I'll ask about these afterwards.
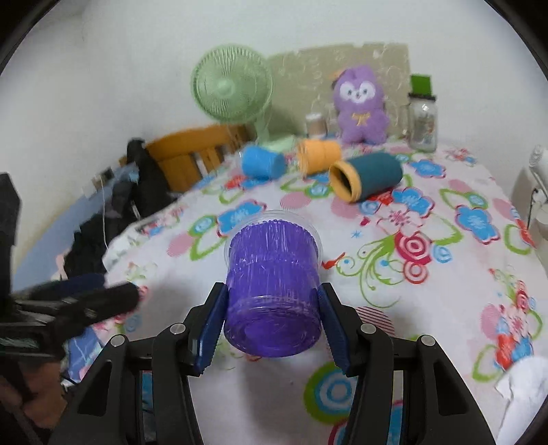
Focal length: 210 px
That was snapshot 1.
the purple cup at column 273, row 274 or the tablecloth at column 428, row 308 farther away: The tablecloth.
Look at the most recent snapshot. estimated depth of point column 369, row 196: 11.5 inches.
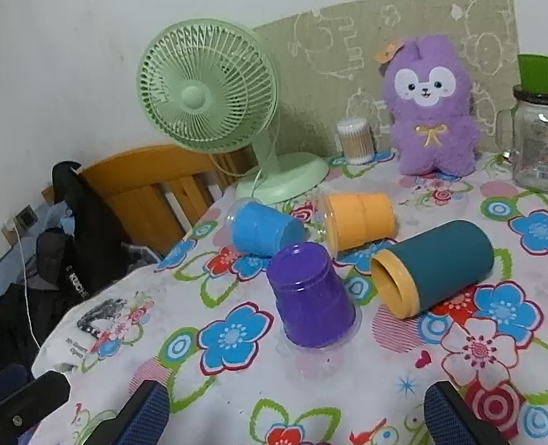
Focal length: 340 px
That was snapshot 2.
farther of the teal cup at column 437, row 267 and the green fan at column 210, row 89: The green fan.
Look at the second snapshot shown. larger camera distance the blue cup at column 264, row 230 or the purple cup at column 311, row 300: The blue cup.
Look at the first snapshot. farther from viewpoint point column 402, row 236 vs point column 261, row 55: Point column 261, row 55.
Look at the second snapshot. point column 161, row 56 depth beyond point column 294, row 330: 6.2 inches.
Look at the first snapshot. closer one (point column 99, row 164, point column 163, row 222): Point column 163, row 222.
